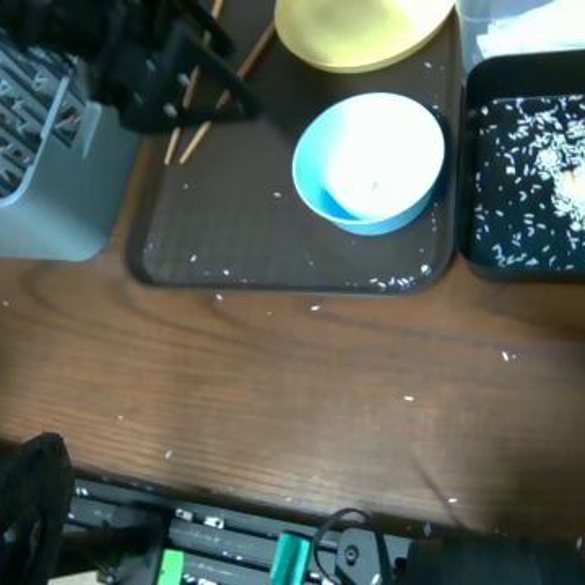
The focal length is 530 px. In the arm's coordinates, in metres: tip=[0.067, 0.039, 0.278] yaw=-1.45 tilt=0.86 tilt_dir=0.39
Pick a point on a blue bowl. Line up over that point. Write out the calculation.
Blue bowl: pixel (369, 148)
Spot straight below the gripper: (450, 502)
Gap right in the picture ≈ -0.044 m
Gap up in the picture ≈ 0.281 m
Picture right, in the arm's axes = (cos(yaw), sin(yaw)) = (cos(-1.45), sin(-1.45)) = (0.121, -0.993)
Picture up, in the arm's axes = (-sin(yaw), cos(yaw)) = (0.993, 0.121)
Move = gap right × picture right + gap up × picture up = -0.044 × (0.121, -0.993) + 0.281 × (0.993, 0.121) = (0.274, 0.078) m
Goal = tip + move = (0.067, 0.039) + (0.274, 0.078) = (0.341, 0.117) m
Distance to move = √(0.274² + 0.078²) = 0.285 m
Lined up before the move (within 0.02 m)? 0.285 ≥ 0.02, so no
